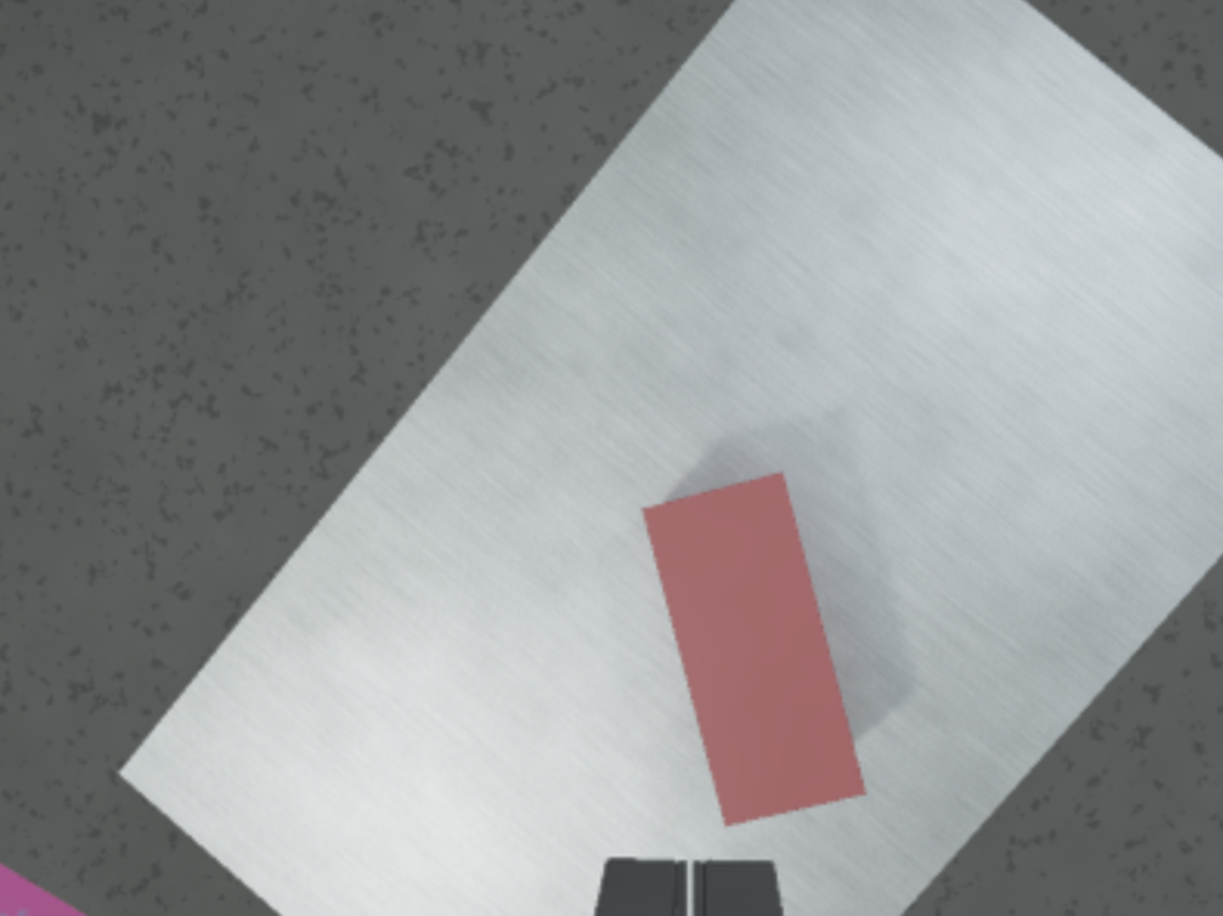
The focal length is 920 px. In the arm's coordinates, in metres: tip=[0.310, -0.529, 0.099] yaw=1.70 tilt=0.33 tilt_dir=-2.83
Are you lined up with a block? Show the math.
Block: at (753, 651)
Spot straight below the gripper: (725, 668)
Error right in the image ≈ 0.009 m
Error up in the image ≈ 0.006 m
Image right, in the arm's axes = (cos(yaw), sin(yaw)) = (cos(1.70), sin(1.70)) = (-0.129, 0.992)
Image up, in the arm's axes = (-sin(yaw), cos(yaw)) = (-0.992, -0.129)
Move = error right × image right + error up × image up = 0.009 × (-0.129, 0.992) + 0.006 × (-0.992, -0.129) = (-0.007, 0.008) m
Goal = tip + move = (0.310, -0.529) + (-0.007, 0.008) = (0.303, -0.521) m
Length of the move = √((-0.007)² + 0.008²) = 0.011 m
Lined up (within 0.02 m)? 0.011 < 0.02, so yes
